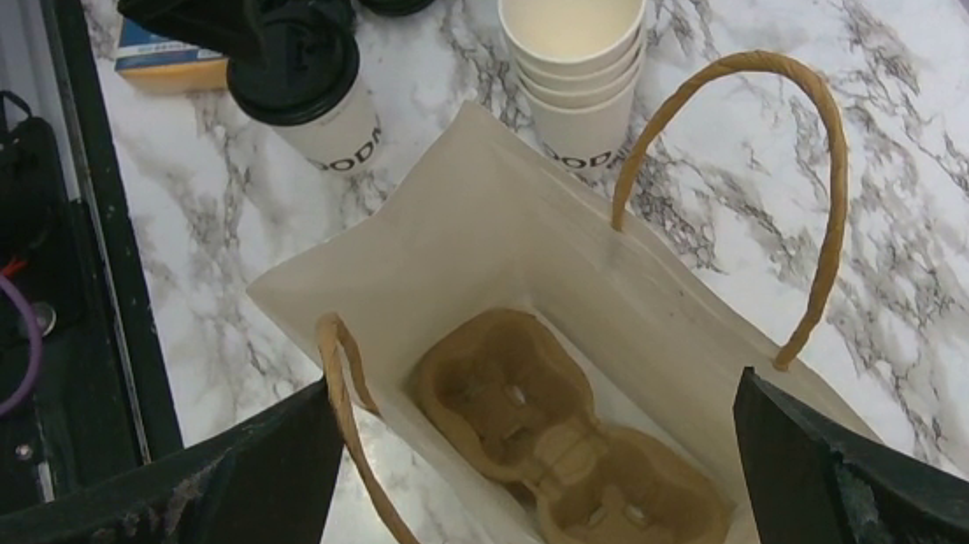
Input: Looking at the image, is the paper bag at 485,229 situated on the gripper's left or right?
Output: left
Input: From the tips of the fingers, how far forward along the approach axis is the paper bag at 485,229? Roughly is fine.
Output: 0.18 m ahead.
